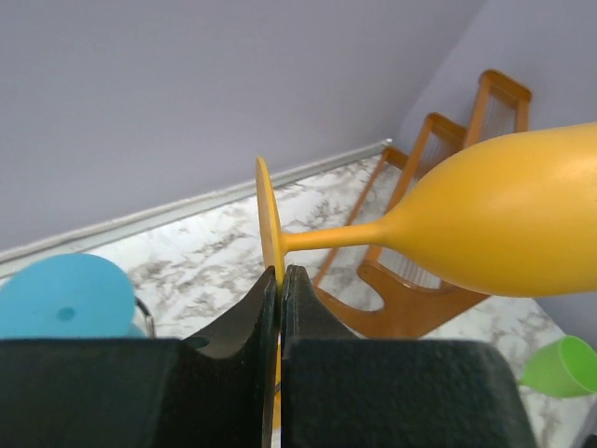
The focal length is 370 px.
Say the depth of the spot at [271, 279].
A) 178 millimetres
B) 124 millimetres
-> B)
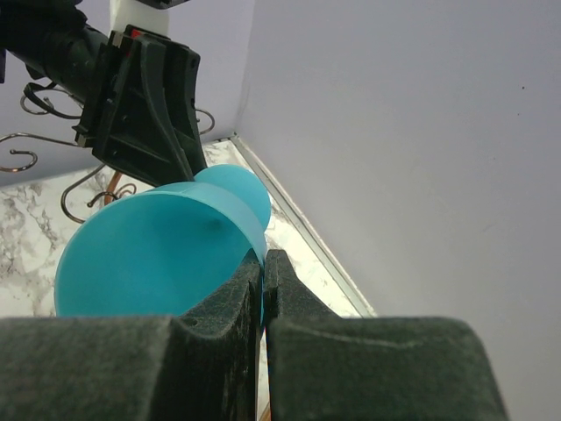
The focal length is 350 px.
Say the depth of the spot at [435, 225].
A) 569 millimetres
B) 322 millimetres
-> A)
